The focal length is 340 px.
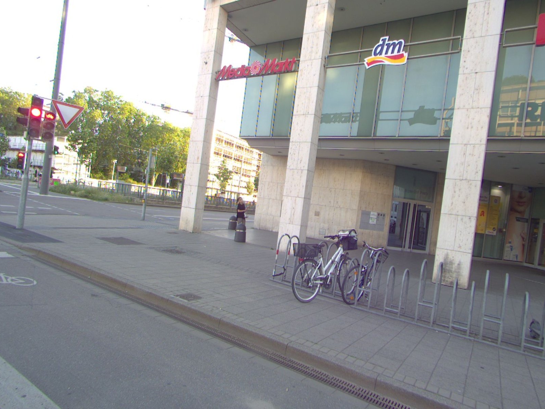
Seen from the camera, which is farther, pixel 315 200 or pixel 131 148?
pixel 131 148

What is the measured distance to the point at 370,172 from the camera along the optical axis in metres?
16.7

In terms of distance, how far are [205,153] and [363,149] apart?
262 inches

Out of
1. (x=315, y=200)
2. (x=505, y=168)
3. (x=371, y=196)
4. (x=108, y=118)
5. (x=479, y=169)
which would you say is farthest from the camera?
(x=108, y=118)

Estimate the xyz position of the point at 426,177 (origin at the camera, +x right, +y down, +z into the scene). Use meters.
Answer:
(8.97, -1.50, 19.28)

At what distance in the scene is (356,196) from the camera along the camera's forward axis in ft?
54.8

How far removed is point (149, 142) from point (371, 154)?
74677 mm

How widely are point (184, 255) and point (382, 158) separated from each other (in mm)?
10093

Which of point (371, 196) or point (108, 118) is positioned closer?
point (371, 196)

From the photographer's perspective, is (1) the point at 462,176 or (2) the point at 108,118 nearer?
(1) the point at 462,176

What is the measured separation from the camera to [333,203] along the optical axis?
17247 mm

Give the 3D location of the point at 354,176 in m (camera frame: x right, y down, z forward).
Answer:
(4.15, -1.34, 16.82)

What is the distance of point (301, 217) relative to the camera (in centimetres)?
1133

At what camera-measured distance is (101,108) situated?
7889 centimetres

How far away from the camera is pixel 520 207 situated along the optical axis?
57.9 ft

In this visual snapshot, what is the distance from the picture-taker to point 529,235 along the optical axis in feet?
58.0

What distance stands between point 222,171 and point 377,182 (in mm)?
34749

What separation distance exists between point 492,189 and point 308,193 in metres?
12.0

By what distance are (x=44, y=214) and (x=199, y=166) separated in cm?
674

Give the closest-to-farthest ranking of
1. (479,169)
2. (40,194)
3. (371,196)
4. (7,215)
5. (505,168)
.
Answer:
(479,169), (7,215), (505,168), (371,196), (40,194)

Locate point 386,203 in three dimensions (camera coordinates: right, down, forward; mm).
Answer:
(5788, -38, 16746)

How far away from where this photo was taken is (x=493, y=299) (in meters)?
7.67

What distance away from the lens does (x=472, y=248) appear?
27.7 ft
